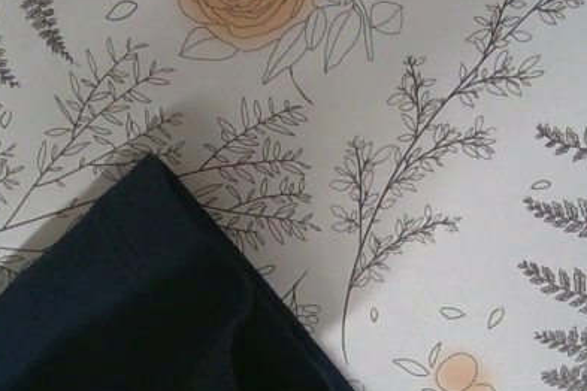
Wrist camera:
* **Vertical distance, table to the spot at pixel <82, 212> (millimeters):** 0
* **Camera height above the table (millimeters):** 167
